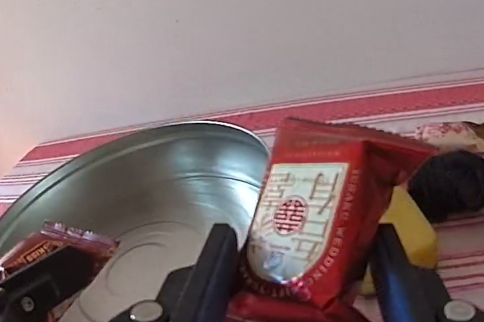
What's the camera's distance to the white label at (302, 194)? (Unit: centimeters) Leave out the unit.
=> 10.8
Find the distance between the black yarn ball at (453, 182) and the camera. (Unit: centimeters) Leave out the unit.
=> 25.8
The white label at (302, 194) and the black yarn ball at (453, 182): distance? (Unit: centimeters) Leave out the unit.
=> 18.2
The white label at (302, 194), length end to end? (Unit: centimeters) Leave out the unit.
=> 3.3
